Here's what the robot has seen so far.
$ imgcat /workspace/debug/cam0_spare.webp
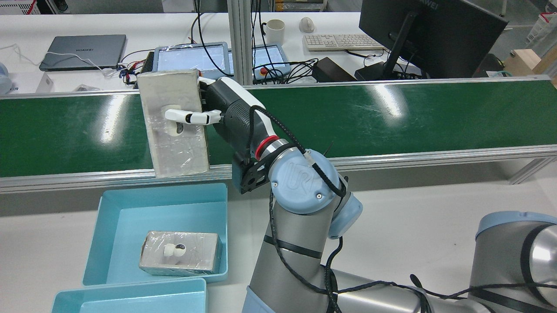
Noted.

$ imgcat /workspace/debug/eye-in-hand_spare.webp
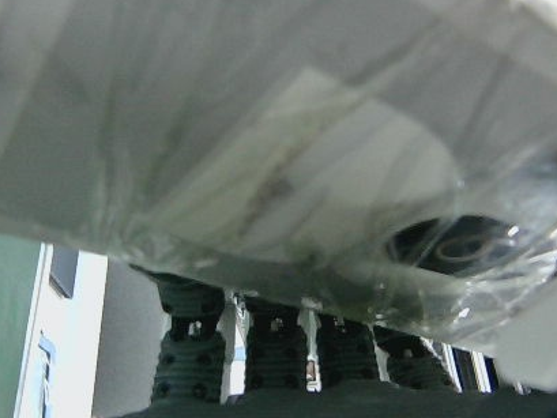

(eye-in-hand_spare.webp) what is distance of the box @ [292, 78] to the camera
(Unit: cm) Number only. 8
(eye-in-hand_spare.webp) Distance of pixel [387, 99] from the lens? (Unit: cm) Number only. 8
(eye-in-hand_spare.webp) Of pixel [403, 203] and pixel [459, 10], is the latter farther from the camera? no
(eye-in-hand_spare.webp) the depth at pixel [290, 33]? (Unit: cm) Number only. 8
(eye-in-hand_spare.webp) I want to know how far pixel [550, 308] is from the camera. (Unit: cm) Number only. 8
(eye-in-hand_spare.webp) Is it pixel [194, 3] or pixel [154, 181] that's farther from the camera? pixel [154, 181]
